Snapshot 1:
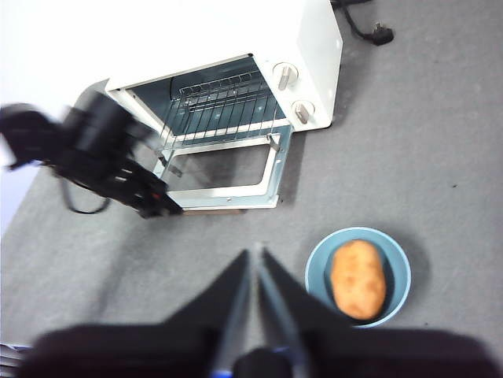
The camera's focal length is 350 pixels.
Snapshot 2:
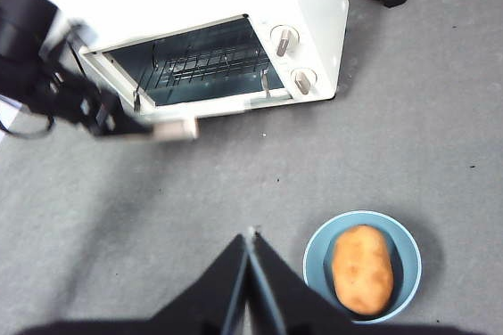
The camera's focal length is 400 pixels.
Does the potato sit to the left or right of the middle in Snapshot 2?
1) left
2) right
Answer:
2
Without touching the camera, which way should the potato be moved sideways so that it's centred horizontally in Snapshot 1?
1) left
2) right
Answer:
1
